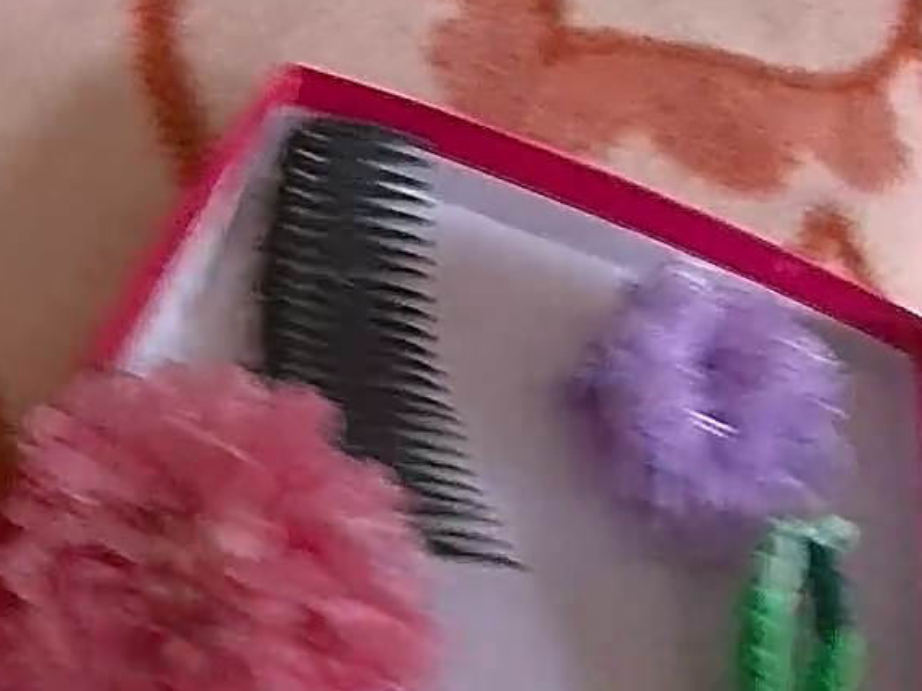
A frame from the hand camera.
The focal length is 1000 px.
Input: Where should a robot be, left or right of the purple ruffled scrunchie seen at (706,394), to push it away from the side edge of the picture it's nearest?
Output: right
Input: Suppose a gust pushed the black comb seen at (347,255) rightward in the camera's view. Would that bring it nearer to the purple ruffled scrunchie side to side?
Output: yes
Input: Moving your eyes upward from the bottom of the picture, which do you hit first: the purple ruffled scrunchie or the black comb?
Output: the purple ruffled scrunchie
Input: Sorting the purple ruffled scrunchie and the black comb by pixel row counted from the top, smallest first, which ends up first in the list: the purple ruffled scrunchie or the black comb?
Output: the black comb
